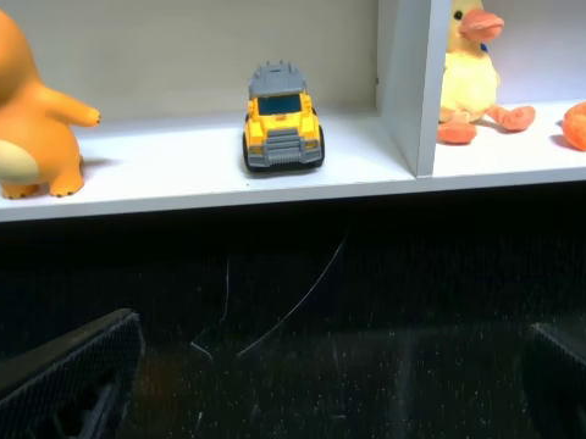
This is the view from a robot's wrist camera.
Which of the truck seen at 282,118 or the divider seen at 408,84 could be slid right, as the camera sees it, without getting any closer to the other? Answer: The divider.
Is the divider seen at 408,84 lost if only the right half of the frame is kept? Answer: No.
